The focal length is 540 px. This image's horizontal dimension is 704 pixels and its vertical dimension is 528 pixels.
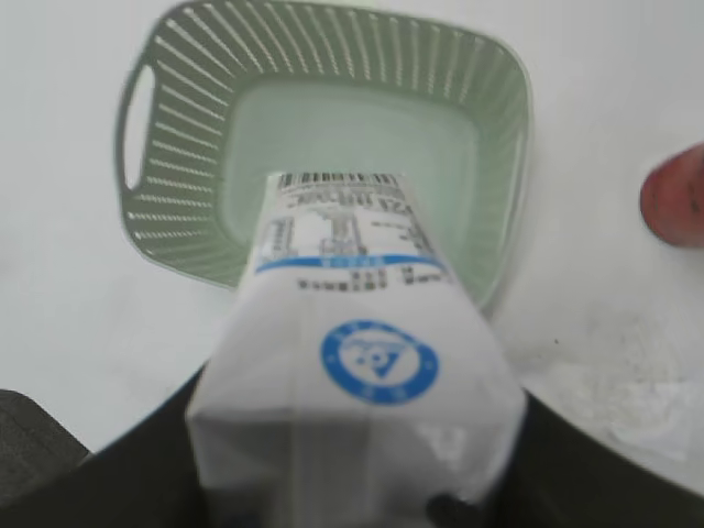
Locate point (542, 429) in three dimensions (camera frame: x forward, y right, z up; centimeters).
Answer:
(7.6, 2.6, -2.6)

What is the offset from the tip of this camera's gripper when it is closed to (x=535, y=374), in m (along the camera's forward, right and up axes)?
(0.210, 0.111, -0.054)

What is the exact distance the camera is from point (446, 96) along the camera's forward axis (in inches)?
13.36

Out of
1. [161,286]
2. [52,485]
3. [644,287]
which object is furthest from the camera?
[161,286]

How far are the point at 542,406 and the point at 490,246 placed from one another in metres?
0.25

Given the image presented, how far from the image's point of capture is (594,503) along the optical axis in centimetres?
5.7

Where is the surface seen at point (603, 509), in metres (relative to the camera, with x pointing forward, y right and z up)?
(0.056, 0.026, -0.027)

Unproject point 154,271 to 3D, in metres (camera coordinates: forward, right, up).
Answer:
(0.385, -0.142, -0.019)

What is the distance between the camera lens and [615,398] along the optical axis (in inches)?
12.57

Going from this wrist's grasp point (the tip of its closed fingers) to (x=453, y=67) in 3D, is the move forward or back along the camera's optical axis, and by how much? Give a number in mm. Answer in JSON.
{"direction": "forward", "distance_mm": 188}

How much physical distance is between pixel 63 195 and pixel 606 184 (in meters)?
0.38

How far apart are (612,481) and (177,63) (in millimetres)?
314

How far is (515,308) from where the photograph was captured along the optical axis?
0.34 m

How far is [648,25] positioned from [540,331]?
19.9 cm

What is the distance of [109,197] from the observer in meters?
0.39

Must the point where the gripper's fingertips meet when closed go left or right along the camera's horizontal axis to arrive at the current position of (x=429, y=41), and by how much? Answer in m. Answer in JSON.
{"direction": "right", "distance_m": 0.041}

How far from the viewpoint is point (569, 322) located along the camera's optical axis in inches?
12.93

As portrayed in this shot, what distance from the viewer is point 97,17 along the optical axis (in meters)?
0.40

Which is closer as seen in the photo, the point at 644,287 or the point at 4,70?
the point at 644,287

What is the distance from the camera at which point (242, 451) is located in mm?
64

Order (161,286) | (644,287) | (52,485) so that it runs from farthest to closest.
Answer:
(161,286) > (644,287) > (52,485)

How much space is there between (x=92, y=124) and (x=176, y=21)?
0.467 ft

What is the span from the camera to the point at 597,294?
0.33m

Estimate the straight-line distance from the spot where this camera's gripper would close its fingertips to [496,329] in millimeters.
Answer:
236

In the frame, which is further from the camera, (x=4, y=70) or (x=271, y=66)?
(x=4, y=70)

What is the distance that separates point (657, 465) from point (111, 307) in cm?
36.4

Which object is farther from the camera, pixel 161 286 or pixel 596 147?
pixel 161 286
